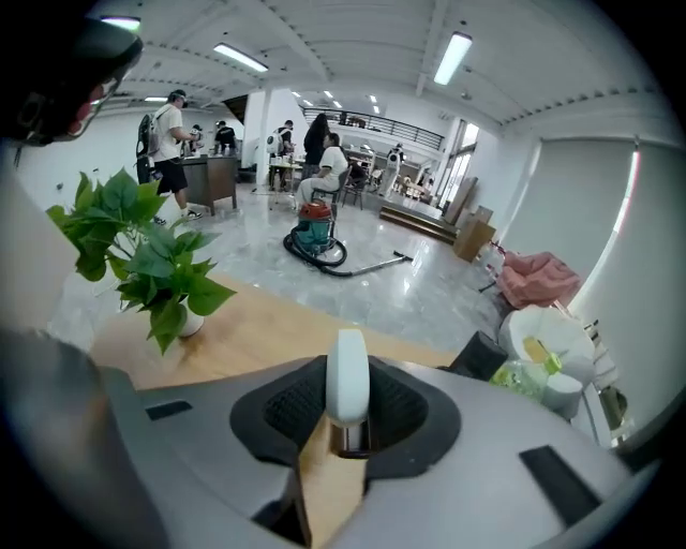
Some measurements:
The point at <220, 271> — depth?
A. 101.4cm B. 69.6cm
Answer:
A
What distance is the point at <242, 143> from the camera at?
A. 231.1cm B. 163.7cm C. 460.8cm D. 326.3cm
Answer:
D
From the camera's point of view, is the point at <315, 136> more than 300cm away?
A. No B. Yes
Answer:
A
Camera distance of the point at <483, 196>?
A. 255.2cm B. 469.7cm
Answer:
A
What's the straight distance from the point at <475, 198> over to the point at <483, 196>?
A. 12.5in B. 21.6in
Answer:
A
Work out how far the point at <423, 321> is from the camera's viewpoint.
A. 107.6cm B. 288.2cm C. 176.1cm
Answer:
A
